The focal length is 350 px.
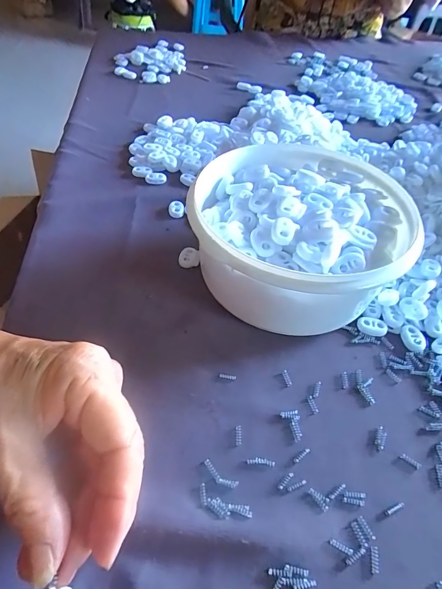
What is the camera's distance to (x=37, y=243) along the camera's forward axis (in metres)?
0.31

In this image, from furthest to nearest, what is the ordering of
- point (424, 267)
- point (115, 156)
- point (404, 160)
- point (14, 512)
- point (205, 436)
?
point (115, 156) > point (404, 160) > point (424, 267) > point (205, 436) > point (14, 512)

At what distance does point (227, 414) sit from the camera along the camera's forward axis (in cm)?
22.2

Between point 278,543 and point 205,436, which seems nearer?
point 278,543

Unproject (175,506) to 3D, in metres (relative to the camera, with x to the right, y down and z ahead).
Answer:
(-0.024, 0.113, 0.184)

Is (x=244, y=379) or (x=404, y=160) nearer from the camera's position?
(x=244, y=379)

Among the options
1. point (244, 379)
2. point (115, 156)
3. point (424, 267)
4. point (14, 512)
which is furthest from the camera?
point (115, 156)

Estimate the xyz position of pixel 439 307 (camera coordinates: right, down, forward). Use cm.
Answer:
(17.3, 1.0, 27.4)

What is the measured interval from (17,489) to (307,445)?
6.03 inches

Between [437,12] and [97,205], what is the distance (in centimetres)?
211.3

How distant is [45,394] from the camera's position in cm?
14.8

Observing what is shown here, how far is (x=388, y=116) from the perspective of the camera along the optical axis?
505 millimetres

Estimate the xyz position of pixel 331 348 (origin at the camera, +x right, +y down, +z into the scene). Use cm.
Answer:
(8.2, 4.0, 25.8)

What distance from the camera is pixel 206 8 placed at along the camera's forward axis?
2161mm

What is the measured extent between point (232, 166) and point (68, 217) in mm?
167

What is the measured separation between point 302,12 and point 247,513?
2.963 feet

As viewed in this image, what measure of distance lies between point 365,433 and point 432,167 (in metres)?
0.27

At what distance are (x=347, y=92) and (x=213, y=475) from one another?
561 millimetres

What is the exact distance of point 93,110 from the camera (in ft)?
1.62

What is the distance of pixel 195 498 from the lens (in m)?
0.19

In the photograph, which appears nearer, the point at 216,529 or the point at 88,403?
the point at 88,403

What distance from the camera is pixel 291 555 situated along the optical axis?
17.5 centimetres

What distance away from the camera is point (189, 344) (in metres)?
0.25
